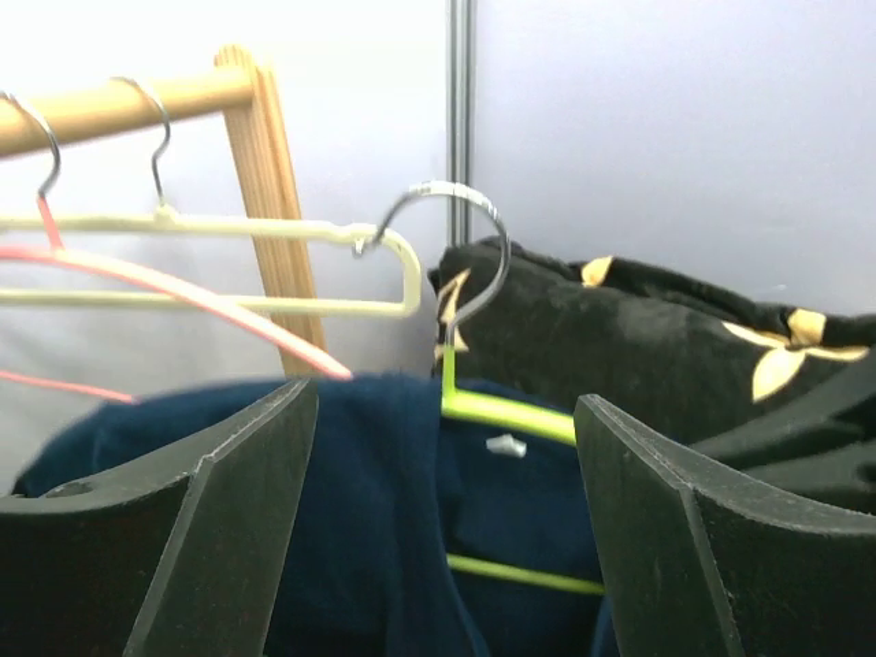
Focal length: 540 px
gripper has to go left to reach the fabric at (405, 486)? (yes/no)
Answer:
Yes
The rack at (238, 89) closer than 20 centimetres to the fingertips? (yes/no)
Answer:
No
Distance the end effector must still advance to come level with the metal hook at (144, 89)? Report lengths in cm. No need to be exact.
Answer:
23
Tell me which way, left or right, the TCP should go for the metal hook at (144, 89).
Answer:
left
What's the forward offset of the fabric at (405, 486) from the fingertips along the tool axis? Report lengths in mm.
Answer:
13
